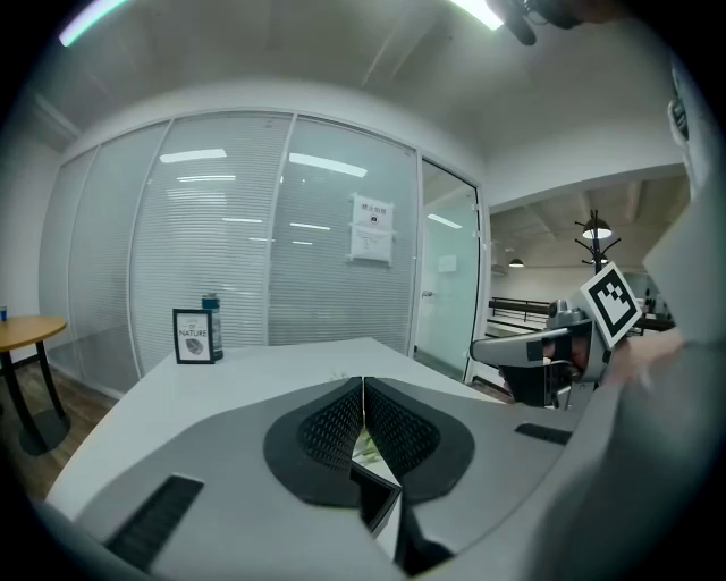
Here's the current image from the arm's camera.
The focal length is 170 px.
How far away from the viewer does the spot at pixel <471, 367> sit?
166.3 cm
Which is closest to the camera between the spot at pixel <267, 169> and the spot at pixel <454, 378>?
The spot at pixel <267, 169>
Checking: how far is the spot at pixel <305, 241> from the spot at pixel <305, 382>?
86.0 cm
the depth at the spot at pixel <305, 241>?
105.2 cm
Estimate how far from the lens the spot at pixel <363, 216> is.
117.2 cm
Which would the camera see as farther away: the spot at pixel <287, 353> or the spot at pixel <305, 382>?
The spot at pixel <287, 353>
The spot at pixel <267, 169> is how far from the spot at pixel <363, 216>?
75.1 cm
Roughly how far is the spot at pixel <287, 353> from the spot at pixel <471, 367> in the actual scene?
192.5 cm
